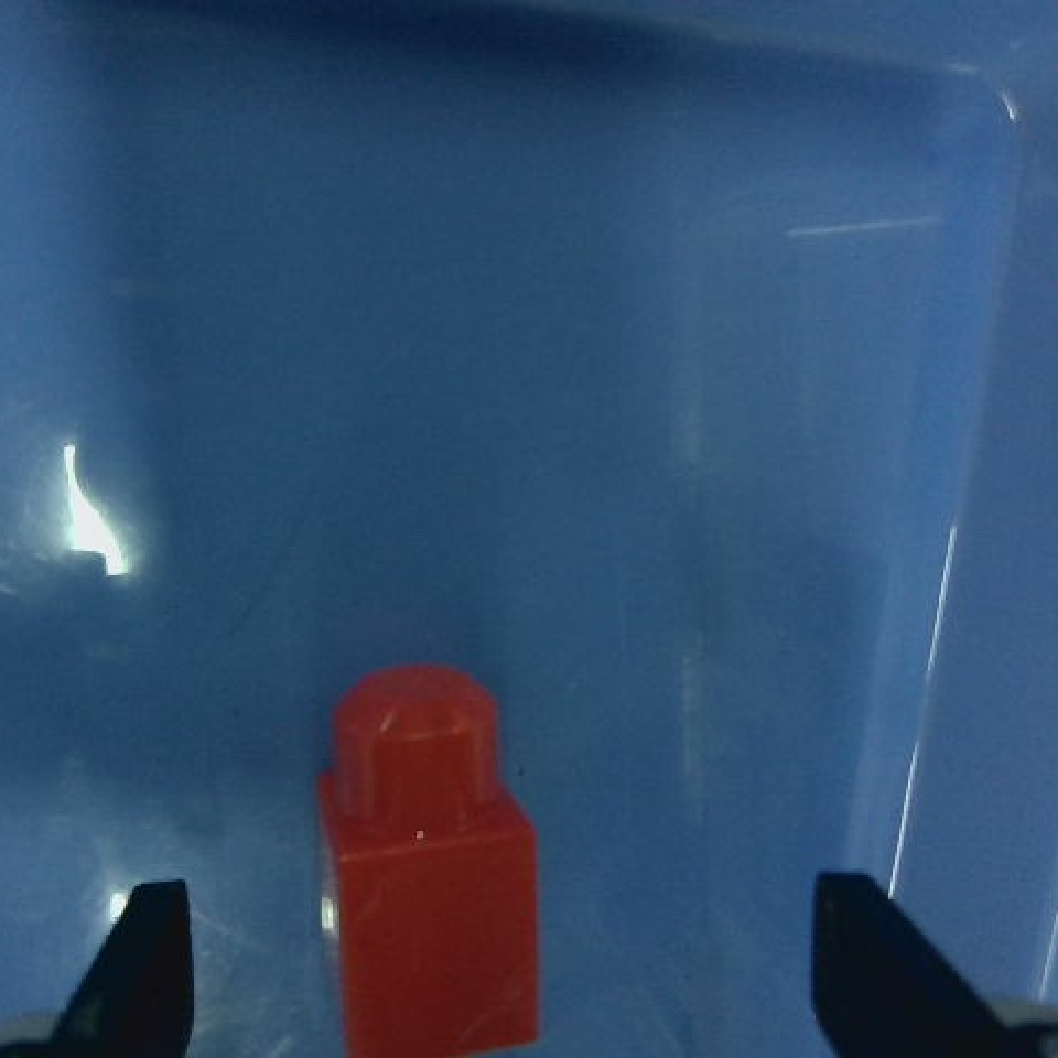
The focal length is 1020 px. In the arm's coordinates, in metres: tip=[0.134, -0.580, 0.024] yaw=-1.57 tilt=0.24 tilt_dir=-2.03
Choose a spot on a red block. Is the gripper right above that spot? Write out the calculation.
Red block: at (433, 891)
Going straight down, the gripper lands at: (494, 898)
Offset right in the picture ≈ -0.011 m
Offset up in the picture ≈ 0.005 m
Picture right, in the arm's axes = (cos(yaw), sin(yaw)) = (cos(-1.57), sin(-1.57)) = (0.001, -1.000)
Picture up, in the arm's axes = (-sin(yaw), cos(yaw)) = (1.000, 0.001)
Move = offset right × picture right + offset up × picture up = -0.011 × (0.001, -1.000) + 0.005 × (1.000, 0.001) = (0.005, 0.011) m
Target = tip + move = (0.134, -0.580) + (0.005, 0.011) = (0.139, -0.569) m
Distance to move = √(0.005² + 0.011²) = 0.012 m
Lined up (within 0.02 m)? 0.012 < 0.02, so yes
